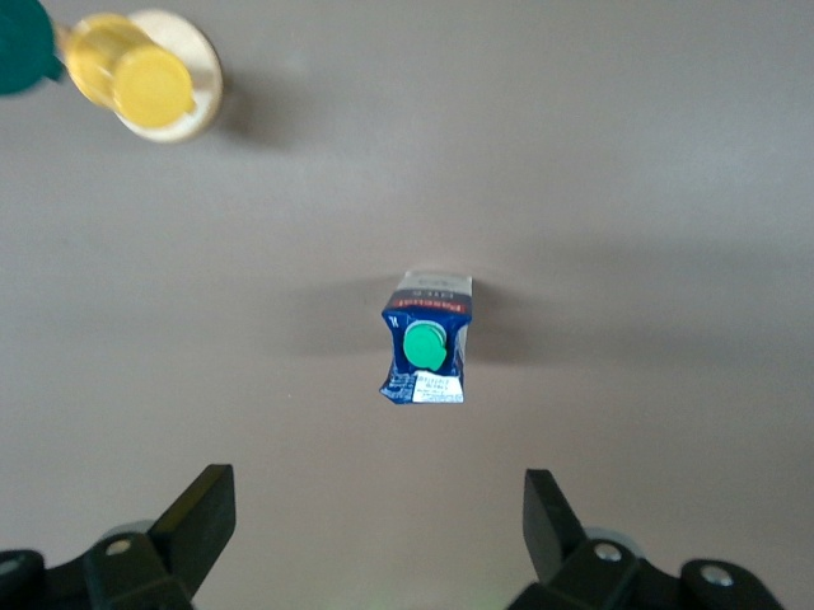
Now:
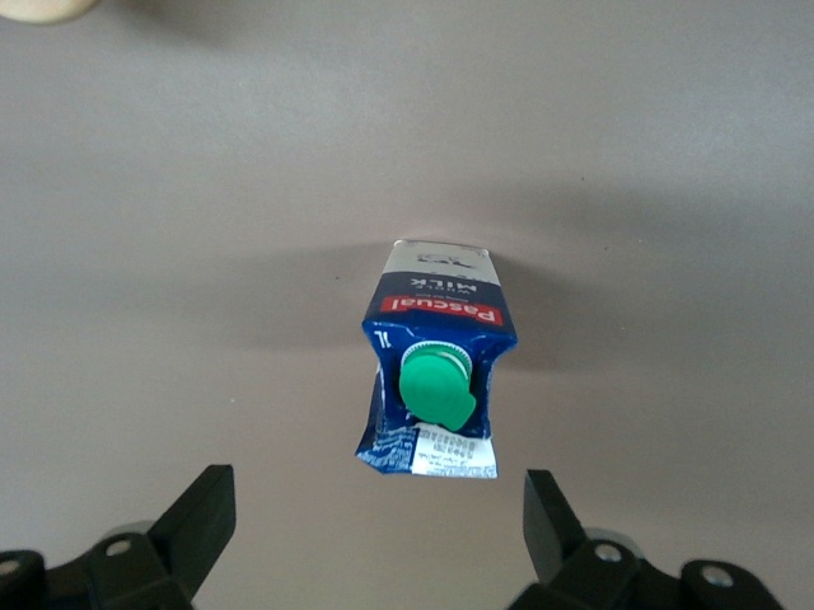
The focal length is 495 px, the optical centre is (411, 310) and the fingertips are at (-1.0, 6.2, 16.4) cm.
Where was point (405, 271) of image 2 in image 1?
[409, 288]
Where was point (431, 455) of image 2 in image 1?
[424, 390]
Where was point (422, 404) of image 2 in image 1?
[416, 356]
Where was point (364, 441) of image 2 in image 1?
[384, 384]
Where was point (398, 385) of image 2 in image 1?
[403, 347]
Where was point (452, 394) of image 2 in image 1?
[433, 349]
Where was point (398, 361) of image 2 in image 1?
[403, 334]
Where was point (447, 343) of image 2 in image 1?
[431, 322]
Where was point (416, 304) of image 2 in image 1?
[413, 302]
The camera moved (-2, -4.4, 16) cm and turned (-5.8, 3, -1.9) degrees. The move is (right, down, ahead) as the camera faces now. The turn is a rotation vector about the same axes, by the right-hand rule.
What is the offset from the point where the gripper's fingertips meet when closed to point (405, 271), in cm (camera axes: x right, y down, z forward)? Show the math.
Match in image 1: (409, 288)
Lens distortion: small
With the camera's turn undone = (409, 288) rotated by (5.8, -3, 1.9) degrees = (384, 237)
Disparity in y = 237 - 271 = -34 px
Pixels from centre = 237 - 310 = -73 px
Depth = (focal length * move down - pixels from centre * move ahead) / disparity = (495 * (-4.4) - (-73) * 16) / (-34) = (-2178 - (-1168)) / (-34) = -1010 / (-34) = 29.7 cm
Right of the camera = (x - centre x) * depth / focal length = (405 - 411) * 29.7 / 495 = -0.4 cm
Down from the camera = (y - centre y) * depth / focal length = (271 - 310) * 29.7 / 495 = -2.3 cm
From the fingertips = (right, down, depth) - fingertips = (-0.4, -2.3, 29.7) - (-1.0, 6.2, 16.4) = (0.6, -8.5, 13.3) cm
Would closing now pinch that exact spot? no
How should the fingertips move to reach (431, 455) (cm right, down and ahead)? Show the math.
Match in image 1: (424, 390)
Lens distortion: small
With the camera's turn undone = (424, 390) rotated by (5.8, -3, 1.9) degrees = (396, 339)
Disparity in y = 339 - 455 = -116 px
Pixels from centre = 339 - 310 = 29 px
Depth = (focal length * move down - pixels from centre * move ahead) / disparity = (495 * (-4.4) - 29 * 16) / (-116) = (-2178 - 464) / (-116) = -2642 / (-116) = 22.8 cm
Right of the camera = (x - centre x) * depth / focal length = (431 - 411) * 22.8 / 495 = 0.9 cm
Down from the camera = (y - centre y) * depth / focal length = (455 - 310) * 22.8 / 495 = 6.7 cm
From the fingertips = (right, down, depth) - fingertips = (0.9, 6.7, 22.8) - (-1.0, 6.2, 16.4) = (1.9, 0.5, 6.4) cm
Would closing now pinch that exact spot? no
